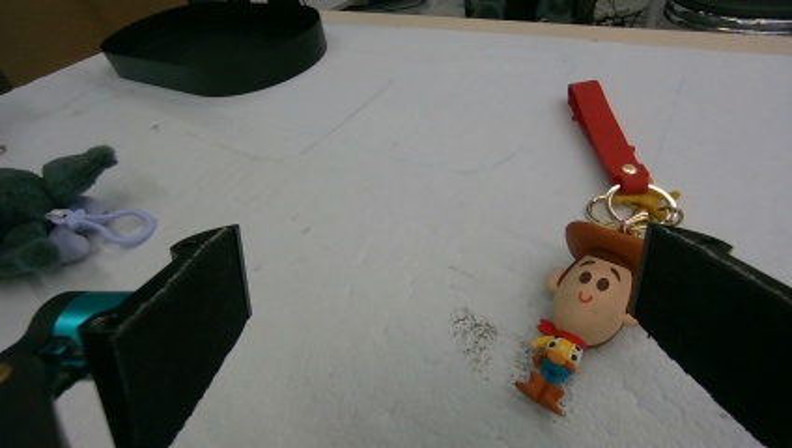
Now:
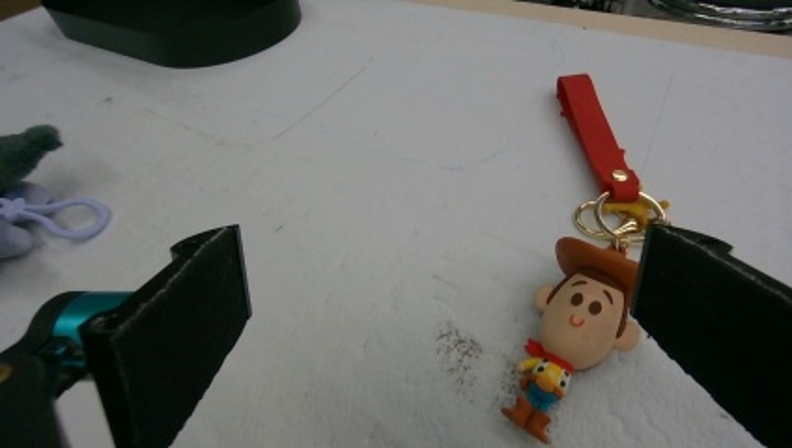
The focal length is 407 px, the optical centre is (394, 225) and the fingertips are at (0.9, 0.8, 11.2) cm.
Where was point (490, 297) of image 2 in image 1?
[505, 285]
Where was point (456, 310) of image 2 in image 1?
[472, 297]
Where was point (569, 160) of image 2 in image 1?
[580, 159]
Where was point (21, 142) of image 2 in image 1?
[83, 160]
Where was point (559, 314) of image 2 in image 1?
[568, 293]
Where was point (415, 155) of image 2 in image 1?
[433, 161]
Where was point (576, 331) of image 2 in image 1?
[585, 306]
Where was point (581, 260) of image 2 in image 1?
[589, 241]
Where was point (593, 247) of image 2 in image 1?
[601, 228]
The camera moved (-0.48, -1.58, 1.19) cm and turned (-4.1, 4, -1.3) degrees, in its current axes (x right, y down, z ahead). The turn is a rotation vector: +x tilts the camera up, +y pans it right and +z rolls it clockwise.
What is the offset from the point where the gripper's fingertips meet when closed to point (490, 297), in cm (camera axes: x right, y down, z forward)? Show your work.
Same point in image 1: (505, 285)
Lens distortion: small
With the camera's turn undone = (505, 285) rotated by (4.1, -4, 1.3) degrees = (473, 257)
Disparity in y = 257 − 297 = -40 px
Pixels from centre = 257 − 225 = 32 px
Depth = (focal length × move down − pixels from centre × move ahead) ÷ disparity = (407 × (-1.58) − 32 × 1.19) ÷ (-40) = (-643.06 − 38.08) ÷ (-40) = -681.14 ÷ (-40) = 17.0 cm
Right of the camera = (x − centre x) × depth ÷ focal length = (490 − 394) × 17.0 ÷ 407 = 4.0 cm
Down from the camera = (y − centre y) × depth ÷ focal length = (297 − 225) × 17.0 ÷ 407 = 3.0 cm
From the fingertips = (right, down, depth) − fingertips = (4.0, 3.0, 17.0) − (0.9, 0.8, 11.2) = (3.1, 2.2, 5.8) cm
Between the fingers? no
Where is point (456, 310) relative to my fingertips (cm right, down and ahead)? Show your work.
Same point in image 1: (472, 297)
Lens distortion: small
With the camera's turn undone = (472, 297) rotated by (4.1, -4, 1.3) degrees = (441, 268)
Disparity in y = 268 − 310 = -42 px
Pixels from centre = 268 − 225 = 43 px
Depth = (focal length × move down − pixels from centre × move ahead) ÷ disparity = (407 × (-1.58) − 43 × 1.19) ÷ (-42) = (-643.06 − 51.17) ÷ (-42) = -694.23 ÷ (-42) = 16.5 cm
Right of the camera = (x − centre x) × depth ÷ focal length = (456 − 394) × 16.5 ÷ 407 = 2.5 cm
Down from the camera = (y − centre y) × depth ÷ focal length = (310 − 225) × 16.5 ÷ 407 = 3.4 cm
From the fingertips = (right, down, depth) − fingertips = (2.5, 3.4, 16.5) − (0.9, 0.8, 11.2) = (1.6, 2.6, 5.3) cm
Between the fingers? no
